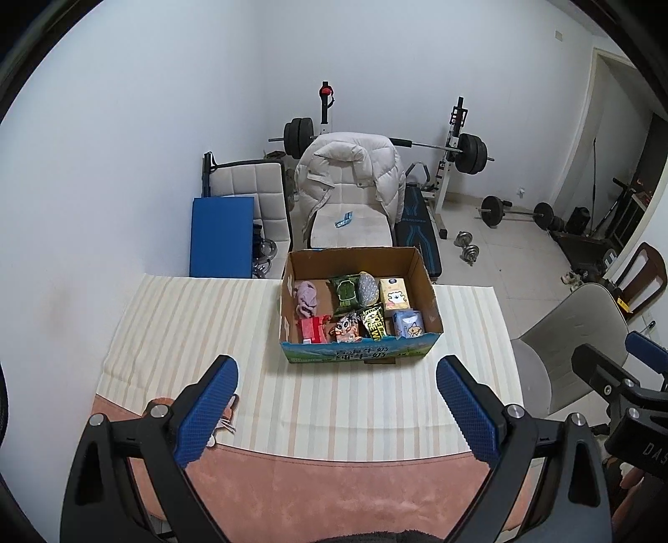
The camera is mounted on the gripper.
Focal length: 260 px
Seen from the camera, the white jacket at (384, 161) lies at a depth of 1224 mm.
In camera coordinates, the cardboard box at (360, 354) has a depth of 526 mm.
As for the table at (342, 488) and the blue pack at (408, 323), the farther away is the blue pack.
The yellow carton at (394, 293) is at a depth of 606 mm.
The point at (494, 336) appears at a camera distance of 581 mm.
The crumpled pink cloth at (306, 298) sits 598 mm from the camera.
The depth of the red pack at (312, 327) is 565 mm.
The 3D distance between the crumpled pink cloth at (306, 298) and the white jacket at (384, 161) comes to 981 mm.
